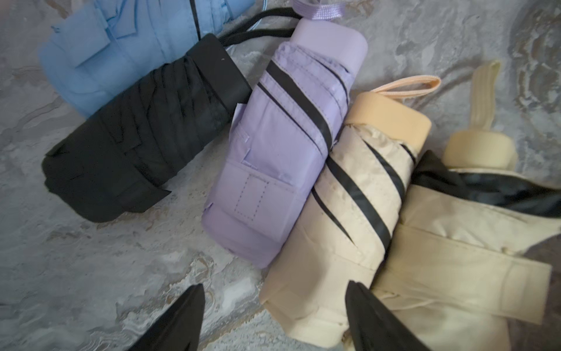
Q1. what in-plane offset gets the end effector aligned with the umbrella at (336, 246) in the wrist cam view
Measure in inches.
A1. 1.4 inches right; 0.1 inches up

